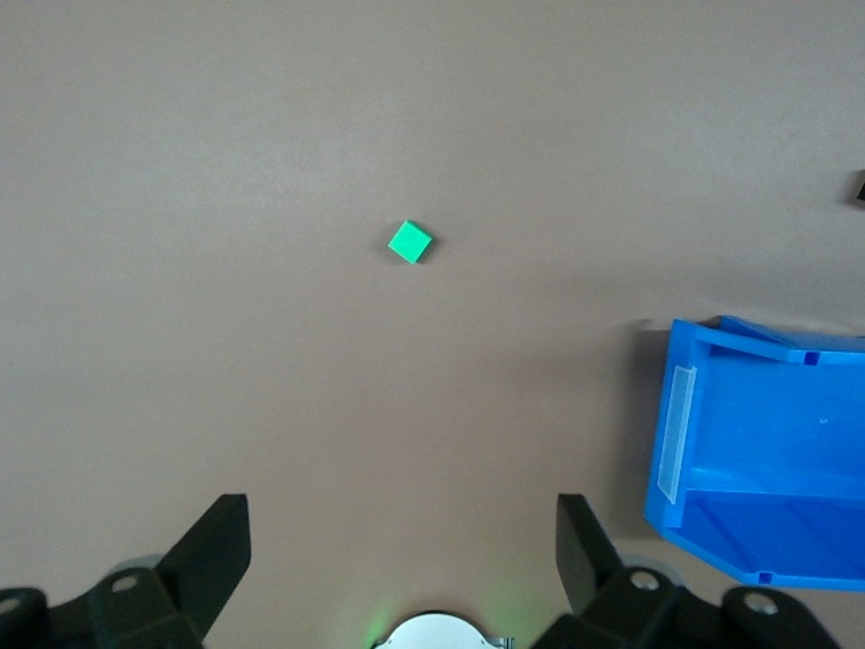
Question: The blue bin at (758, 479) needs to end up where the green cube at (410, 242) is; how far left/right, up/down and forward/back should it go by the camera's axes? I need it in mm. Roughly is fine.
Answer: Left: 425 mm, up: 276 mm, back: 83 mm.

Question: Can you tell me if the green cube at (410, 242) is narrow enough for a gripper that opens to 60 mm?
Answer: Yes.

